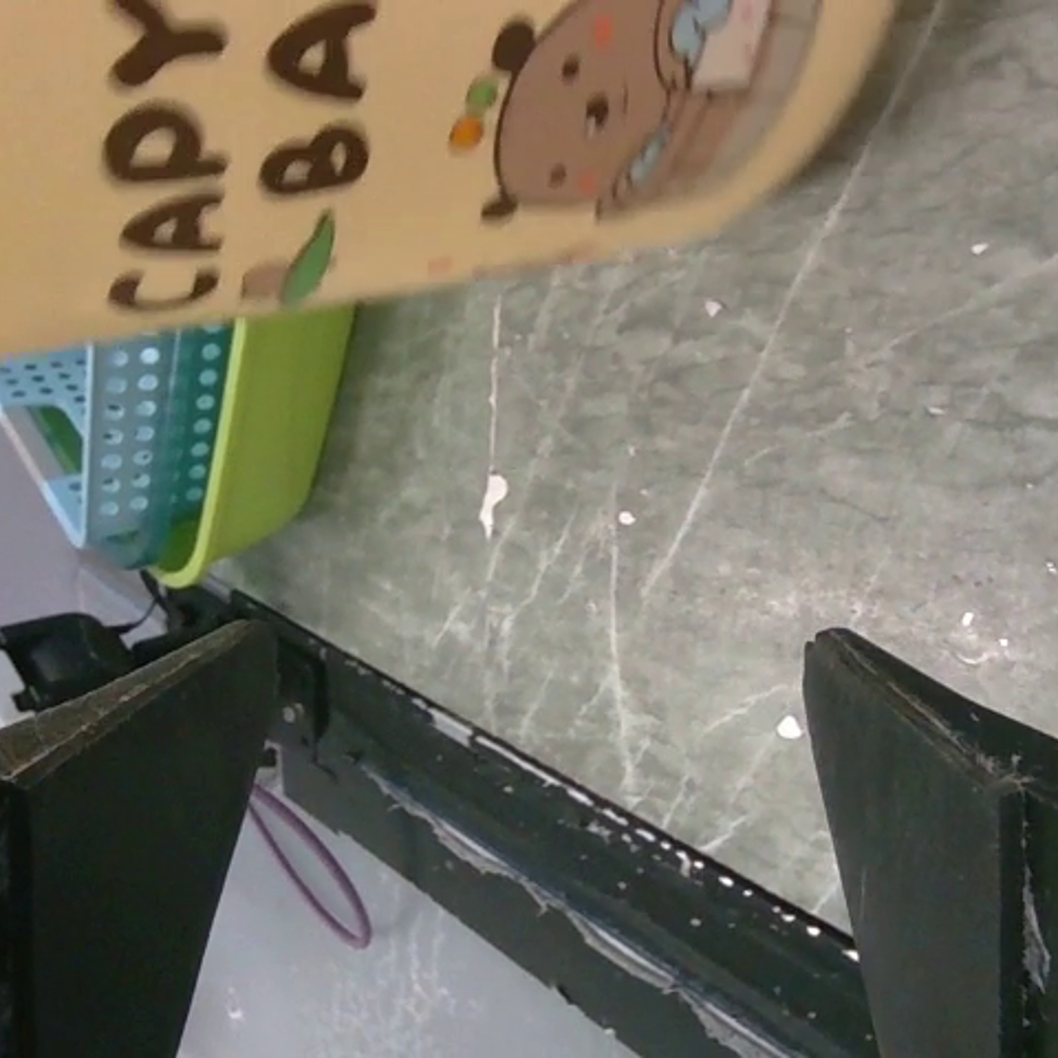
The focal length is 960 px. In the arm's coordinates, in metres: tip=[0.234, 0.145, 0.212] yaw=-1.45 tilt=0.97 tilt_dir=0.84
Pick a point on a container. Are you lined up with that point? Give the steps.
Container: pixel (69, 170)
Where the gripper would land if lowered vertically: (1024, 491)
Gap right in the image ≈ -0.074 m
Gap up in the image ≈ 0.074 m
Image right, in the arm's axes = (cos(yaw), sin(yaw)) = (cos(-1.45), sin(-1.45)) = (0.121, -0.993)
Image up, in the arm's axes = (-sin(yaw), cos(yaw)) = (0.993, 0.121)
Move = gap right × image right + gap up × image up = -0.074 × (0.121, -0.993) + 0.074 × (0.993, 0.121) = (0.065, 0.082) m
Target = tip + move = (0.234, 0.145) + (0.065, 0.082) = (0.299, 0.227) m
Length of the move = √(0.065² + 0.082²) = 0.105 m
Lined up (within 0.02 m)? 0.105 ≥ 0.02, so no
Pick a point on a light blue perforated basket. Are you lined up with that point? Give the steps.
Light blue perforated basket: pixel (109, 406)
Where the gripper would land if lowered vertically: (1024, 491)
Gap right in the image ≈ -0.378 m
Gap up in the image ≈ 0.014 m
Image right, in the arm's axes = (cos(yaw), sin(yaw)) = (cos(-1.45), sin(-1.45)) = (0.121, -0.993)
Image up, in the arm's axes = (-sin(yaw), cos(yaw)) = (0.993, 0.121)
Move = gap right × image right + gap up × image up = -0.378 × (0.121, -0.993) + 0.014 × (0.993, 0.121) = (-0.032, 0.377) m
Target = tip + move = (0.234, 0.145) + (-0.032, 0.377) = (0.202, 0.522) m
Length of the move = √((-0.032)² + 0.377²) = 0.378 m
Lined up (within 0.02 m)? 0.378 ≥ 0.02, so no
